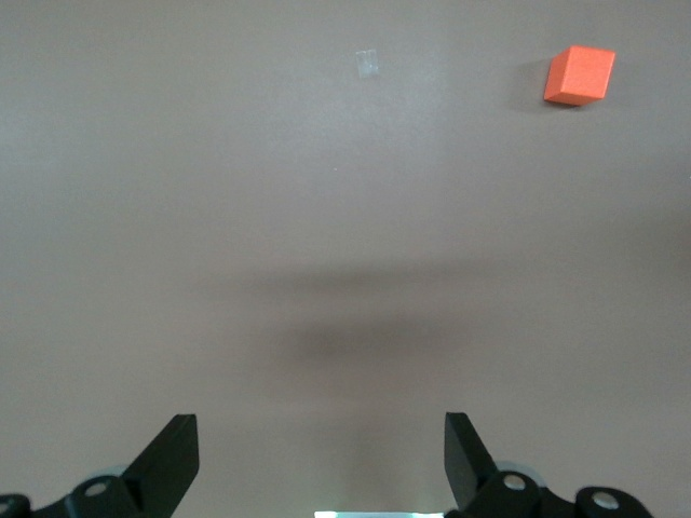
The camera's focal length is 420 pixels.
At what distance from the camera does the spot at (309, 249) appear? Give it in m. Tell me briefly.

From the lens, the spot at (309, 249) is about 0.555 metres away.

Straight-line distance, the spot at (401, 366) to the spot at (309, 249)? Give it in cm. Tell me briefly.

Between the spot at (401, 366) and the spot at (309, 249), the distance is 20.7 centimetres.

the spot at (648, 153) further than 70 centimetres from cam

no

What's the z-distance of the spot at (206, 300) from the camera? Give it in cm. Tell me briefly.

Seen from the camera, the spot at (206, 300) lies at a depth of 57.5 centimetres.

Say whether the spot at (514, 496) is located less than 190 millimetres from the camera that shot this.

yes

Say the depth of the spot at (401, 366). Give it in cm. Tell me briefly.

Along the camera's viewing axis, the spot at (401, 366) is 58.5 centimetres out.

